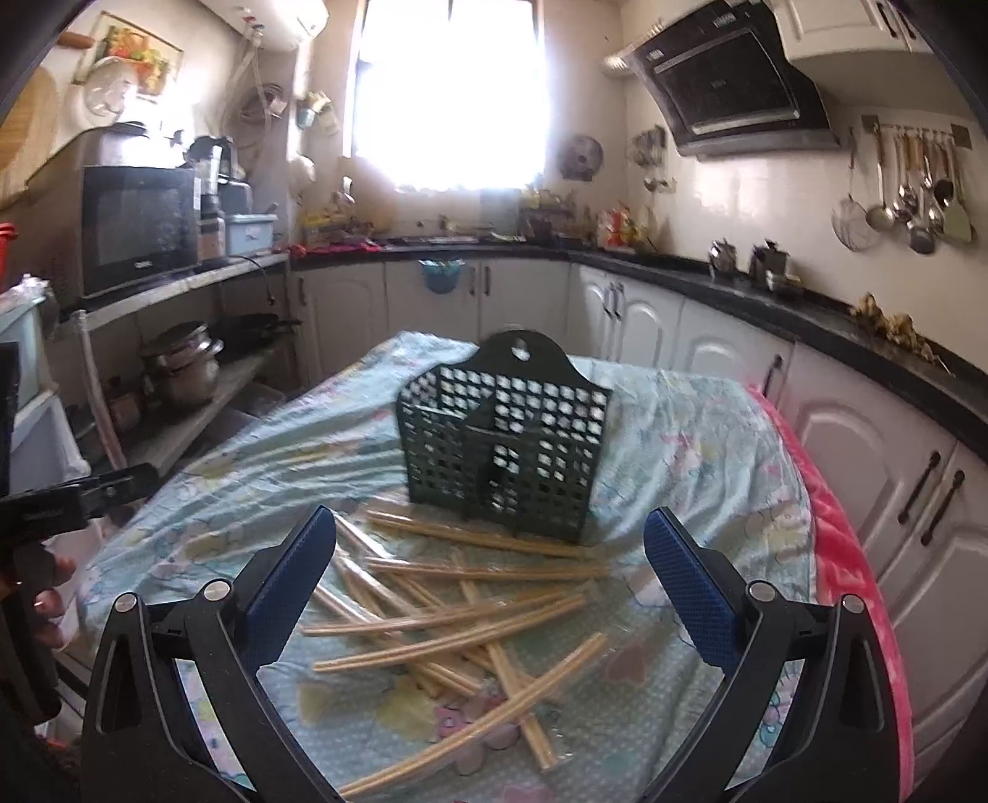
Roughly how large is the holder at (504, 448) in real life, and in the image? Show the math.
Actual size ≈ 17.6 cm
Edges: (478, 520), (520, 330)
Size in the image = √((520 - 478)² + (520 - 330)²) = 195 px
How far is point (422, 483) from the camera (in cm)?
34.9
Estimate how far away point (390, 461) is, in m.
0.417
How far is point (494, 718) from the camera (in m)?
0.163
